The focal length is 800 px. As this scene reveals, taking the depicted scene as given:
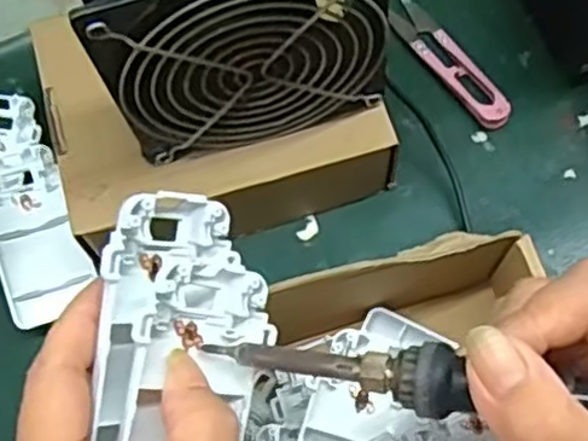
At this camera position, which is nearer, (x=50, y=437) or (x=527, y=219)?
(x=50, y=437)

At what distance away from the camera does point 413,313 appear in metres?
0.39

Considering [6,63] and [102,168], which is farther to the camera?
[6,63]

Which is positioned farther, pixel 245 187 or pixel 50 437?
pixel 245 187

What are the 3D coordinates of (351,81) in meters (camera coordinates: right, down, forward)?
(0.026, -0.063, 0.361)

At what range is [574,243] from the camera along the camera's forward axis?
41.7 centimetres

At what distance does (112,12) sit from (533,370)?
0.19 meters

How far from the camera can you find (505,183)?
0.43 meters

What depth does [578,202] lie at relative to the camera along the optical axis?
429 mm

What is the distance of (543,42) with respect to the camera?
0.46 metres

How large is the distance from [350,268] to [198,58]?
0.11 metres

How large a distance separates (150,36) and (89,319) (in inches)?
4.34

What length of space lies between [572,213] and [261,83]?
190mm

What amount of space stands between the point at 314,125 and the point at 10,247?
17.0 centimetres

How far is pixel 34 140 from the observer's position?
0.44 m

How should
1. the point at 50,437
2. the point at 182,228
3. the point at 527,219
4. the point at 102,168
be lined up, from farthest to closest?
the point at 527,219 → the point at 102,168 → the point at 182,228 → the point at 50,437

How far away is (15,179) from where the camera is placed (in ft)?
1.41

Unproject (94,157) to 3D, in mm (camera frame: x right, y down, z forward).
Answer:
(-97, -30, 389)

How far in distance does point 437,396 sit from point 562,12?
1.032 feet

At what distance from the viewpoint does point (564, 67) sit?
456 mm

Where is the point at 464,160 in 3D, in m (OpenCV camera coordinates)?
(0.093, -0.033, 0.435)

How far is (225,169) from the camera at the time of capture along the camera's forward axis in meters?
0.39

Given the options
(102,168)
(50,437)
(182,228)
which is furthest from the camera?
(102,168)
